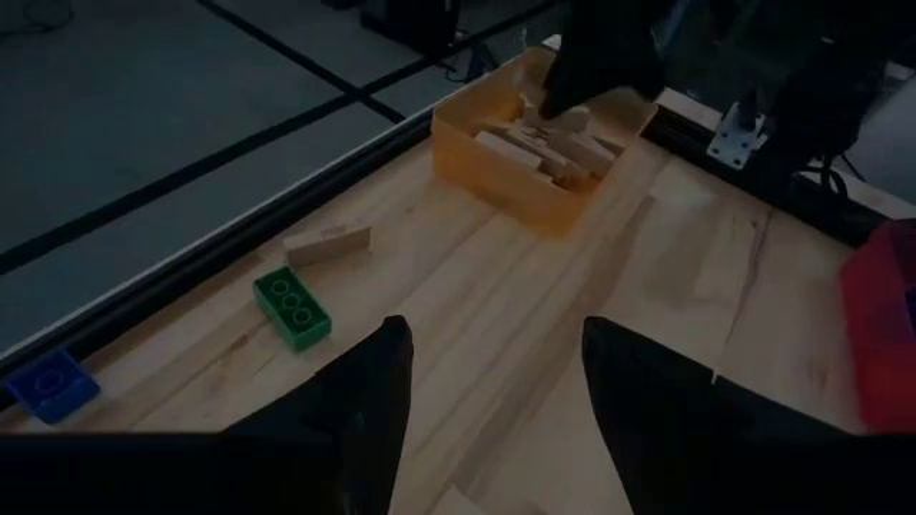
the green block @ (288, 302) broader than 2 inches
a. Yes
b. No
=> b. No
